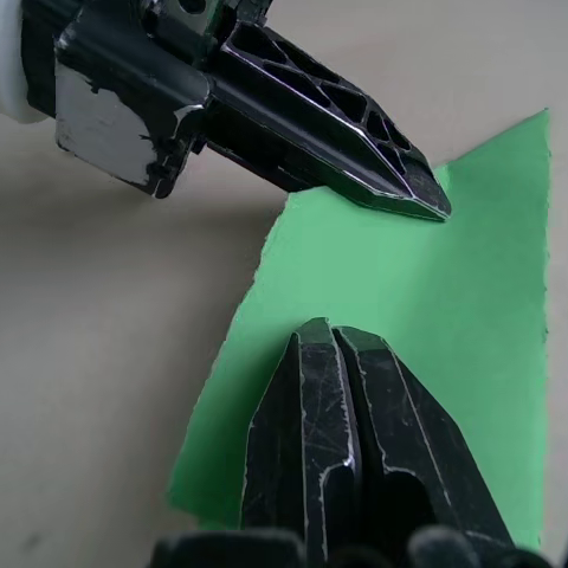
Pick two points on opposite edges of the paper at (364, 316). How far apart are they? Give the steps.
True size: about 7.2 cm
Opposite edges: (239, 308), (546, 329)
Size in pixels = sqrt((546 - 239)^2 + (329 - 308)^2) = 308 px
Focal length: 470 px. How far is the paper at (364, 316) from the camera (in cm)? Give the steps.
Depth = focal length * true size / size in pixels = 470 * 7.2 / 308 = 11.0 cm
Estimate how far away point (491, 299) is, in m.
0.116
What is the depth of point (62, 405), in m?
0.128
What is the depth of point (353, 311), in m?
0.112
